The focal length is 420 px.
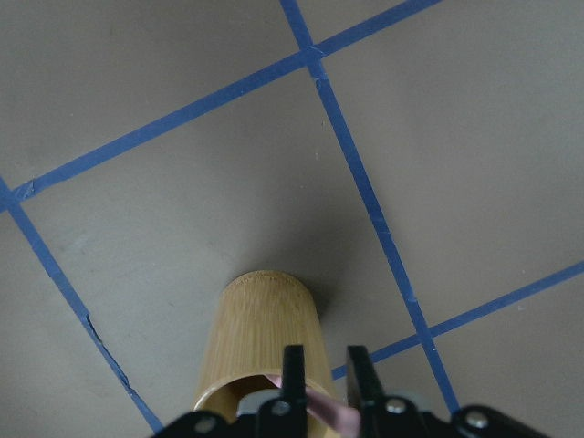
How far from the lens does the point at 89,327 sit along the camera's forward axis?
0.332m

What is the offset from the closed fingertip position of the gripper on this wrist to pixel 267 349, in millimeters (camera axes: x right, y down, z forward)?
(-26, 11, 65)

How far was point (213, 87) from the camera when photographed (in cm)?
28.9

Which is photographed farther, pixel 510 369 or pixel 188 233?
pixel 510 369

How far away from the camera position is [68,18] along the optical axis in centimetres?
27.2

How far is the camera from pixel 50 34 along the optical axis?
274mm

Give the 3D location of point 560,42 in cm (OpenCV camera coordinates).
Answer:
(18.5, -12.3, 29.3)

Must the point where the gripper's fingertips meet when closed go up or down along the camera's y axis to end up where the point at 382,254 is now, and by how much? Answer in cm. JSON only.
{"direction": "up", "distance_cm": 3.0}

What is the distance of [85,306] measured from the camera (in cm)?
32.7

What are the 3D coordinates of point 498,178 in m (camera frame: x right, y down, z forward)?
(0.153, -0.030, 0.317)

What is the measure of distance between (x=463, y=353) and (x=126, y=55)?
344 millimetres

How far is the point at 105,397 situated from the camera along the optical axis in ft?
1.147

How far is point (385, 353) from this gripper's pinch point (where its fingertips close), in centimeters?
20.9

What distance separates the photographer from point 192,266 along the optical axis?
323mm

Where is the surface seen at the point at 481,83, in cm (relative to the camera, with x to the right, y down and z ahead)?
(13.2, -9.5, 29.8)

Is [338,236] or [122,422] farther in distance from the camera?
[122,422]

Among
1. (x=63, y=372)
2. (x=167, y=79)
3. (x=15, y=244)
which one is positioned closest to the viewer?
(x=167, y=79)

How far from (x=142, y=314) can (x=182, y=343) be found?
0.128ft

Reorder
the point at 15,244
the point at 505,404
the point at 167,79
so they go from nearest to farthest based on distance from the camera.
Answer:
1. the point at 167,79
2. the point at 15,244
3. the point at 505,404

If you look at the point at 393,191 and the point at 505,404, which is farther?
the point at 505,404

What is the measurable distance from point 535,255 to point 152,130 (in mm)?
306

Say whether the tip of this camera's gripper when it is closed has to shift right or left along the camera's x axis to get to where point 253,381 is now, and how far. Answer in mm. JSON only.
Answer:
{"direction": "left", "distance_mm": 38}

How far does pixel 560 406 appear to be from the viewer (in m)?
0.376

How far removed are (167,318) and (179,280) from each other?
0.034m

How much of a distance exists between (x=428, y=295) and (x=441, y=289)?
11mm

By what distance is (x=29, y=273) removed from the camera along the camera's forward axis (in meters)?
0.317

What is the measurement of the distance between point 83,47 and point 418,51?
22.3cm
